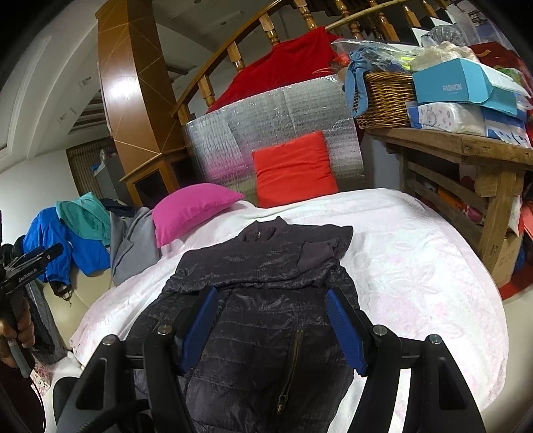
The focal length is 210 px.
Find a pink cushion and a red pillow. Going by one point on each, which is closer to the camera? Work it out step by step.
Pink cushion: pixel (189, 206), depth ≈ 76.9 cm
Red pillow: pixel (293, 172), depth ≈ 98.3 cm
Comparison: 76.9 < 98.3
Closer: pink cushion
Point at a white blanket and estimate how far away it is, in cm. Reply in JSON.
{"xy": [420, 281], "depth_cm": 30.8}
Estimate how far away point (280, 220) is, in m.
0.701
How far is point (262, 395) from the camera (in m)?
0.219
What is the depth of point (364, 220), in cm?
56.6
